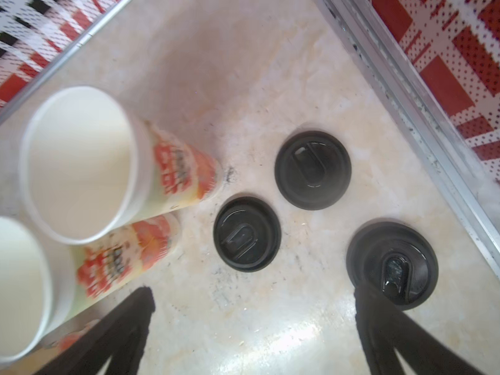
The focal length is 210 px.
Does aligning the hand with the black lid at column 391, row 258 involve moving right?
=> yes
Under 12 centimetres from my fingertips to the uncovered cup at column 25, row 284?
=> no
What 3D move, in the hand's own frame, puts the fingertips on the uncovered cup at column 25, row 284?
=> 16.0 centimetres to the left, 3.7 centimetres down, 3.9 centimetres forward
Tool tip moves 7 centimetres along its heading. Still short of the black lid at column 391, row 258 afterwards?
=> yes
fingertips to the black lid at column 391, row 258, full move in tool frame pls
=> 14.8 centimetres to the right, 7.8 centimetres down, 10.6 centimetres forward
